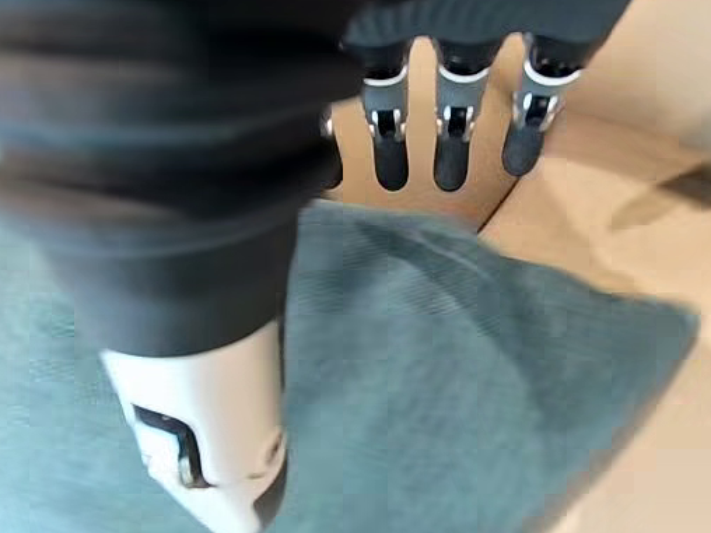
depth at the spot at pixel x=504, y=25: 0.070 m
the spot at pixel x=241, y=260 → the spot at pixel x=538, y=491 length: 0.169 m
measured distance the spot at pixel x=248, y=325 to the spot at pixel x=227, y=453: 0.025 m
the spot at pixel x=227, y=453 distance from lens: 0.074 m
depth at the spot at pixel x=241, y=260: 0.058 m
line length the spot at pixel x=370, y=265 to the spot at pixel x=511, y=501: 0.108 m
